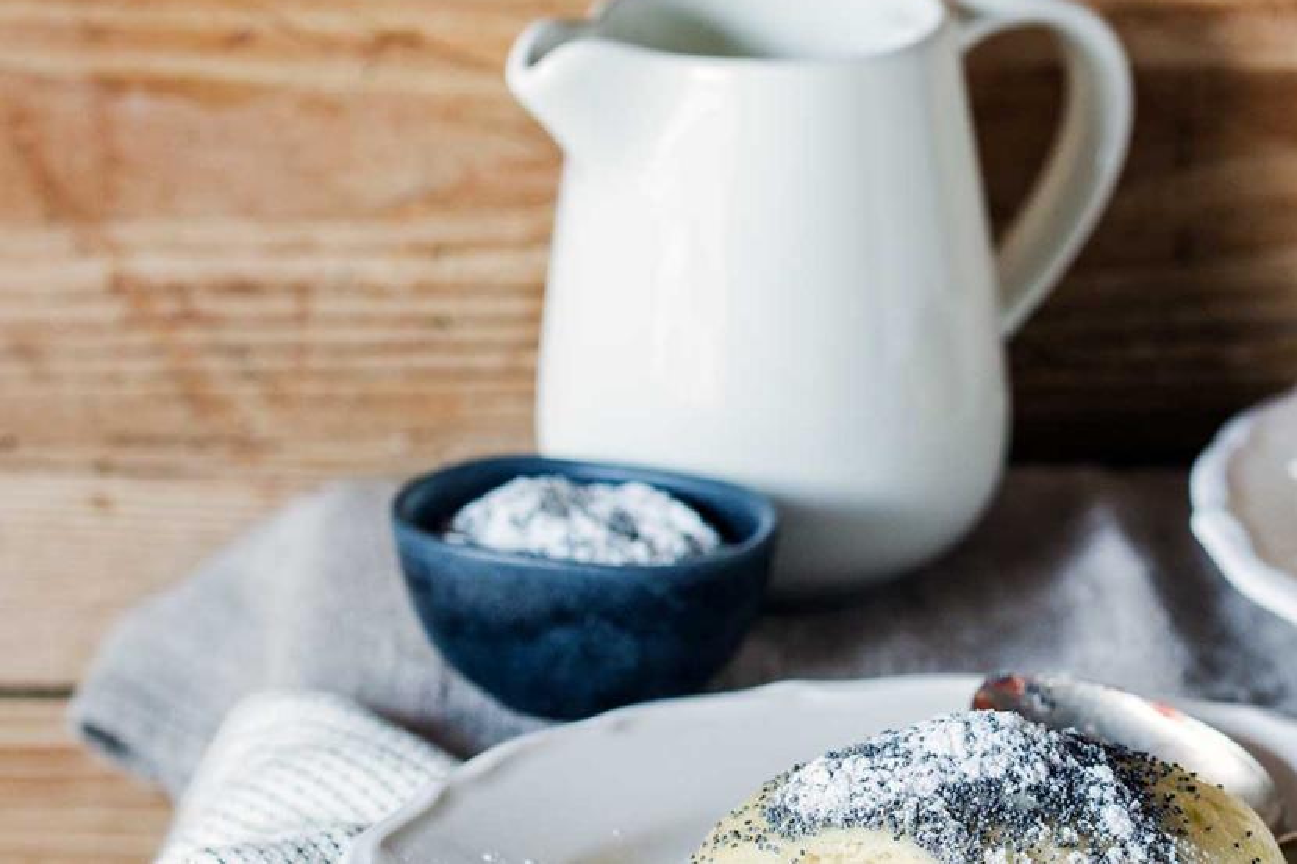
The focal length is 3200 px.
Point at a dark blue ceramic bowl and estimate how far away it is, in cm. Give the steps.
Pixel: (582, 605)
Edges: (405, 583), (758, 605)
Apparent size = sqrt((758 - 405)^2 + (605 - 583)^2) = 354 px
True size ≈ 8.3 cm
Depth = focal length * true size / apparent size = 3200 * 8.3 / 354 = 75.0 cm
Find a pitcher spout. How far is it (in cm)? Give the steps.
Pixel: (555, 77)
Edges: (550, 21), (564, 150)
Apparent size = sqrt((564 - 550)^2 + (150 - 21)^2) = 130 px
True size ≈ 3.1 cm
Depth = focal length * true size / apparent size = 3200 * 3.1 / 130 = 76.3 cm
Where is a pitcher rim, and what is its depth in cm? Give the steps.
Pixel: (777, 60)
Edges: (585, 19), (949, 11)
Apparent size = sqrt((949 - 585)^2 + (19 - 11)^2) = 364 px
True size ≈ 9.2 cm
Depth = focal length * true size / apparent size = 3200 * 9.2 / 364 = 80.9 cm
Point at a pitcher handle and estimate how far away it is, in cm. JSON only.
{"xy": [1072, 142], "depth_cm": 86.6}
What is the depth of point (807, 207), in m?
0.783
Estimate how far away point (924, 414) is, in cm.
81.0
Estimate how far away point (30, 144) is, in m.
0.894
